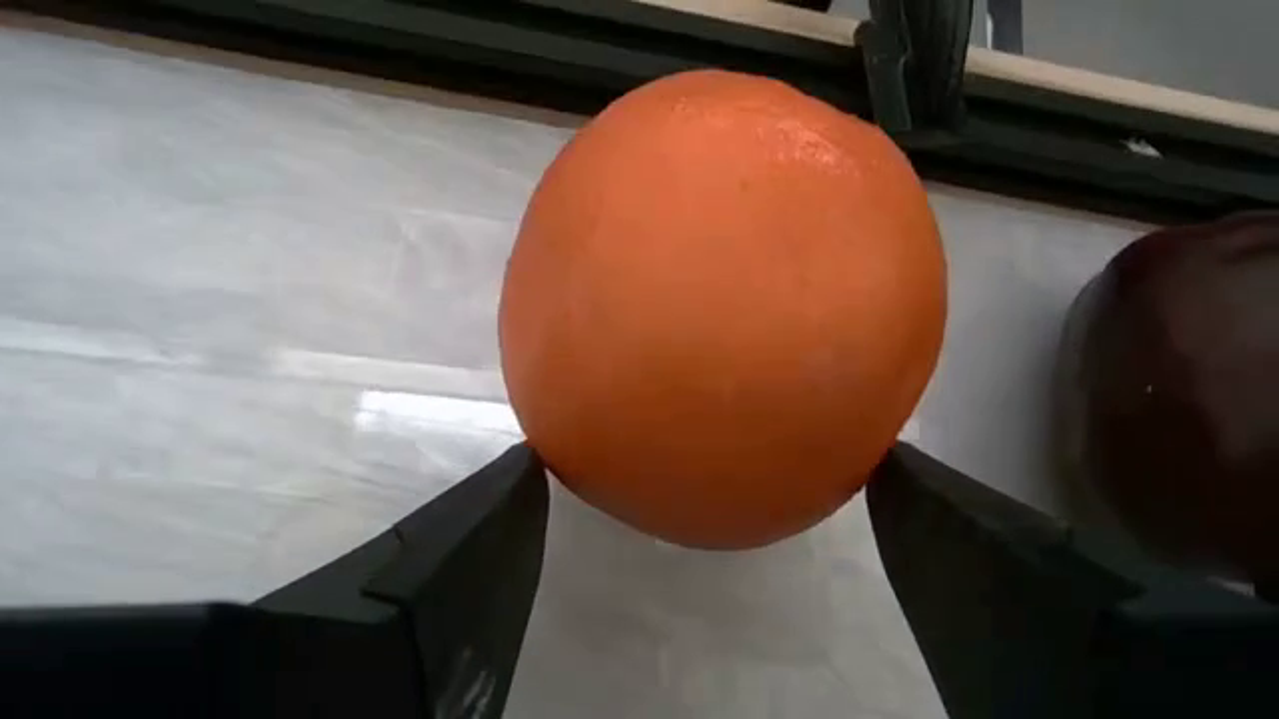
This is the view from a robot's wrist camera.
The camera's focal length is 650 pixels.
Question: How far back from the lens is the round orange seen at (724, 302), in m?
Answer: 0.079 metres

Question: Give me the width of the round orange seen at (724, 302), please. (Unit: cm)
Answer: 6.0 centimetres

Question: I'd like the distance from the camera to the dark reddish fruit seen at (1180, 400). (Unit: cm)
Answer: 12.2 centimetres

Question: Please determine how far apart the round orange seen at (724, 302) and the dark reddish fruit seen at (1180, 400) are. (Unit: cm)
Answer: 10.2 centimetres

